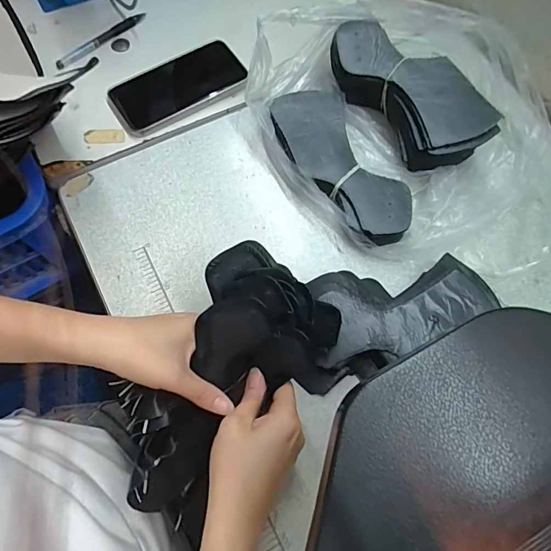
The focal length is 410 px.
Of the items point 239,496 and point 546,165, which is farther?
point 546,165

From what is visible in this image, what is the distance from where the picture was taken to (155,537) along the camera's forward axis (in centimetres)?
36.5

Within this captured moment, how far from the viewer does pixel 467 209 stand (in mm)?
438

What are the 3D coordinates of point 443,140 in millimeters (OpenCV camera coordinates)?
(167, -135, 411)

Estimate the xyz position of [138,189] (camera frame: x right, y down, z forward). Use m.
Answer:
(-0.151, -0.094, 0.454)

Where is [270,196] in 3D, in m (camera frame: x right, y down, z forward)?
(-0.006, -0.088, 0.458)

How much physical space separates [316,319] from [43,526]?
0.767ft

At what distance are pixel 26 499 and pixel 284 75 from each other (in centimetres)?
45.2

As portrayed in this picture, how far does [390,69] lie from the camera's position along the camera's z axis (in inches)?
17.40

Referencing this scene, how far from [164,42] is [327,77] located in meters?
0.215

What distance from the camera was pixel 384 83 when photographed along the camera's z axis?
0.448 m

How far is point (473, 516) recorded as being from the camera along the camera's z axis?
0.644ft

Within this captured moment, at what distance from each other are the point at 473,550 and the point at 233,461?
0.528 feet

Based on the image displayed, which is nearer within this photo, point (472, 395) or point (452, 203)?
point (472, 395)

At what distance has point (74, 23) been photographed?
0.547 metres

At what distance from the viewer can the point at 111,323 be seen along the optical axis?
31.1 cm

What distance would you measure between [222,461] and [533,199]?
0.421 metres

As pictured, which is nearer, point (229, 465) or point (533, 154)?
point (229, 465)

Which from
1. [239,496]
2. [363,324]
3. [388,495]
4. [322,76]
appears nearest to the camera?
[388,495]

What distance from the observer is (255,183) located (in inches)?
18.30

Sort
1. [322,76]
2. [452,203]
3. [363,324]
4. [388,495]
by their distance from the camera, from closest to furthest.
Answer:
[388,495] < [363,324] < [452,203] < [322,76]

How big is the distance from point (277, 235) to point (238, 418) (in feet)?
0.657

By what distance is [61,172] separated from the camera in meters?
0.470
